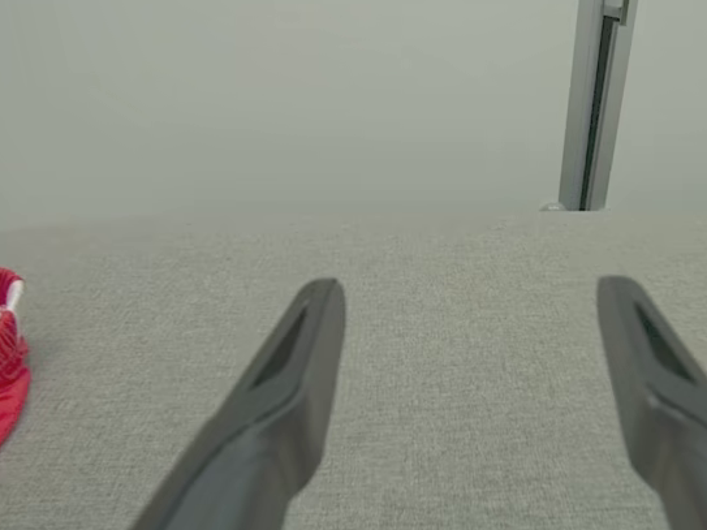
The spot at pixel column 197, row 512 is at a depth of 7 cm.
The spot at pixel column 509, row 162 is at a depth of 77 cm.
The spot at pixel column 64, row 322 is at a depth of 37 cm.
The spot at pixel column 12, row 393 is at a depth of 31 cm.
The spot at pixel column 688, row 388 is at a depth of 7 cm.
